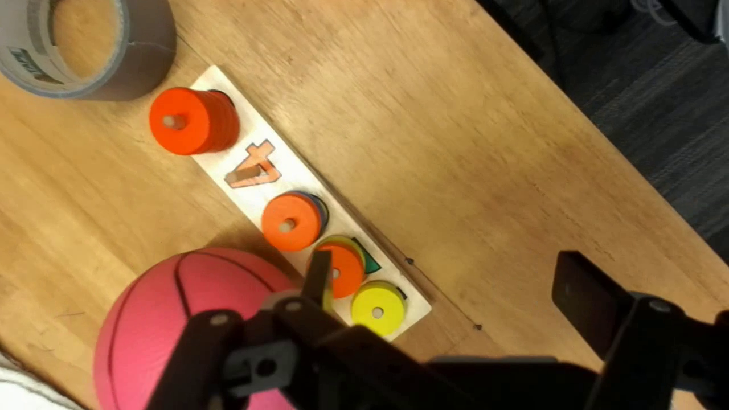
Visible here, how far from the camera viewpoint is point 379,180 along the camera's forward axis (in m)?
0.279

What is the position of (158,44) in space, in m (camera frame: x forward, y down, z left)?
(0.249, -0.097, 0.124)

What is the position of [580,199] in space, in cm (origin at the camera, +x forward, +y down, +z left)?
(26.9, -0.6, -13.8)

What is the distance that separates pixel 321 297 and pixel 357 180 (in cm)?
16.1

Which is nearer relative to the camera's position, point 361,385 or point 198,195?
point 361,385

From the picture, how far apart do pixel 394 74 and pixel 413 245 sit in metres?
0.114

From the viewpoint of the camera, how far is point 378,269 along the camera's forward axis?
279 millimetres

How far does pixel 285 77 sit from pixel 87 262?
0.204m

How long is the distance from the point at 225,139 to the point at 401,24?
128mm

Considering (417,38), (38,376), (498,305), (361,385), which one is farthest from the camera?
(38,376)

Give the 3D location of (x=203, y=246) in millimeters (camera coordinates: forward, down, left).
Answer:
(301, 28, 117)

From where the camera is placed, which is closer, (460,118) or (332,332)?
(332,332)

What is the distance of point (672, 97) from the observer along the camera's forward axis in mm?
1072

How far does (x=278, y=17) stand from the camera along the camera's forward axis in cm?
26.3

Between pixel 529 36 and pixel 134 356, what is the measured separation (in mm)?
1139

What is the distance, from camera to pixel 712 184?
1.116m

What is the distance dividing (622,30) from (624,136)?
267 mm

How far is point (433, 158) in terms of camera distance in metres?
0.272

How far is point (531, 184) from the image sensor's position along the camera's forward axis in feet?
0.885

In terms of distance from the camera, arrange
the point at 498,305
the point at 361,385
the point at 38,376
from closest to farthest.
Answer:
the point at 361,385, the point at 498,305, the point at 38,376

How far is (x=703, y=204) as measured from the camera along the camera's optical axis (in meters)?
1.131

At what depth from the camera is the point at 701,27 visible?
13.54 inches

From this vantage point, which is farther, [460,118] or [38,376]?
[38,376]
